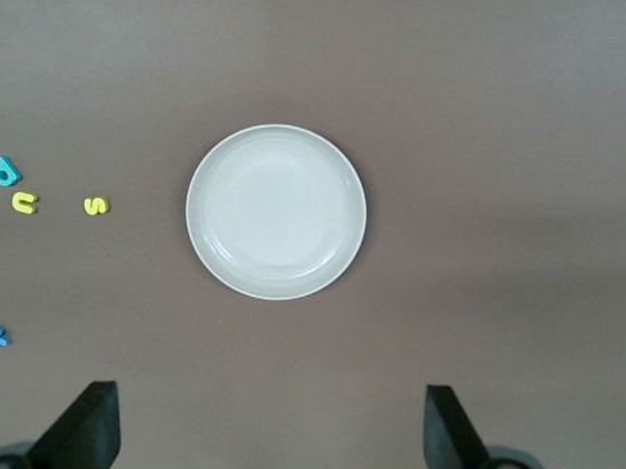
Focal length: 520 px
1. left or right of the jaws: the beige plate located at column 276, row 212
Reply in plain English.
The side of the gripper that the beige plate located at column 276, row 212 is on is the left.
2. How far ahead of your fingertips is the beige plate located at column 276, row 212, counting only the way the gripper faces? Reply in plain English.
Ignoring sideways offset, the beige plate located at column 276, row 212 is ahead of the fingertips along the approach axis by 43.3 cm.
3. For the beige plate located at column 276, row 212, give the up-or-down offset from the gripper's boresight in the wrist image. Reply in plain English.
Seen from the wrist camera, the beige plate located at column 276, row 212 sits off the gripper axis vertically, at 0.4 cm up.
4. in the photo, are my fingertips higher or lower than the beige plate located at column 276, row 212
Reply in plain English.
The fingertips are lower in the photo.
